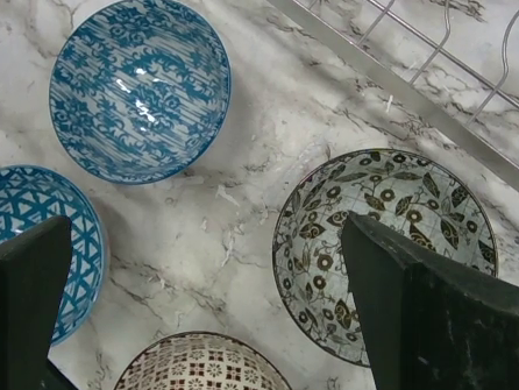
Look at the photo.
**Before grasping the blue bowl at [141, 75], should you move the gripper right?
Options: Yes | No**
No

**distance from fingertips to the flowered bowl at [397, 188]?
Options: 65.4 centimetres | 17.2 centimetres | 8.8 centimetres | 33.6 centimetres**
17.2 centimetres

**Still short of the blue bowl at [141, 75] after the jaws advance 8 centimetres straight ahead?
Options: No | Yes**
Yes

